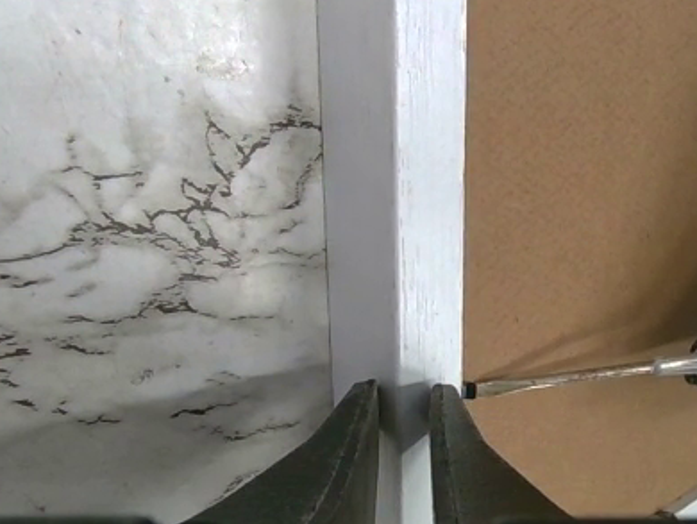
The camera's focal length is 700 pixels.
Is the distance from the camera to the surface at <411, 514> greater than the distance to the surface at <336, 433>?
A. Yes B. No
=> A. Yes
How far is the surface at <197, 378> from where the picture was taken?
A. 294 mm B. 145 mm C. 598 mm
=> B. 145 mm
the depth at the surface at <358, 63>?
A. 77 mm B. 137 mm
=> B. 137 mm
